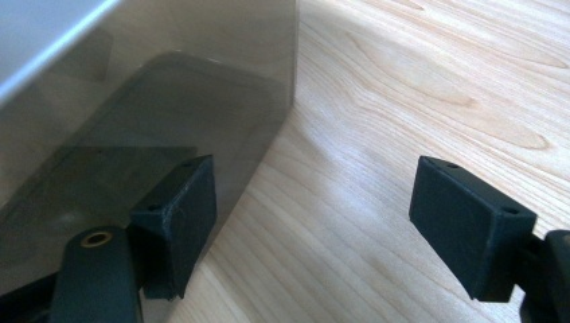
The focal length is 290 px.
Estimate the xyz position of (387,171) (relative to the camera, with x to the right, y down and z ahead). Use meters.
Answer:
(0.055, 0.006, 0.154)

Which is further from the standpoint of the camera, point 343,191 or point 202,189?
point 343,191

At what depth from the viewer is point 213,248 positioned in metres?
0.143

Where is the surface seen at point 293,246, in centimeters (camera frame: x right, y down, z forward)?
(0.4, 4.1, 14.0)

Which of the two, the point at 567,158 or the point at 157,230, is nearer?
the point at 157,230

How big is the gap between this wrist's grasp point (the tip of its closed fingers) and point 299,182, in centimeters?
4.5

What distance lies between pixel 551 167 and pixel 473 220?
11.5cm

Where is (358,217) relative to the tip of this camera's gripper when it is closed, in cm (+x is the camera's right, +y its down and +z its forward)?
(2.7, 2.1, 3.1)

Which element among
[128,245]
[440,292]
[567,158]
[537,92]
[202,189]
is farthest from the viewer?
[537,92]

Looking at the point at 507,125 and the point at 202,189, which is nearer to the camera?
the point at 202,189

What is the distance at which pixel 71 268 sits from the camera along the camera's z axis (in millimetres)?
56

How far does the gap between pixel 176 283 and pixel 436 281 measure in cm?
10.9

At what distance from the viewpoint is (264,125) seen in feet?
0.577

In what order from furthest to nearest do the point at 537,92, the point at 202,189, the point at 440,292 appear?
1. the point at 537,92
2. the point at 440,292
3. the point at 202,189

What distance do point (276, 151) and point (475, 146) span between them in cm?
10.8

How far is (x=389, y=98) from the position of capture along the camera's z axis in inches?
7.04

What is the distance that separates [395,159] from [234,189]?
0.089 m

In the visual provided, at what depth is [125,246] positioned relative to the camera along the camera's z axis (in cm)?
6.2

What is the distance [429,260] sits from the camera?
0.130 m

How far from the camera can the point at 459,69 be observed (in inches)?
7.31

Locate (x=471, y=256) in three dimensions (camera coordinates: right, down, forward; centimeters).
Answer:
(4.7, 2.4, 7.4)

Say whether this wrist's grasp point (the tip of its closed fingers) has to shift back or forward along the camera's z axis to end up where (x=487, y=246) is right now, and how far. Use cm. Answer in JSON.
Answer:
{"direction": "back", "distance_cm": 4.4}

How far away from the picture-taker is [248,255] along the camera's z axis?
0.140 m

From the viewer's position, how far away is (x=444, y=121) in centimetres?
16.7

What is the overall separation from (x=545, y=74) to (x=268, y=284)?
0.203m

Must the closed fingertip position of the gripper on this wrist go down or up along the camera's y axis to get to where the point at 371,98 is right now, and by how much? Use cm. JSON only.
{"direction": "up", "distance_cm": 4.5}
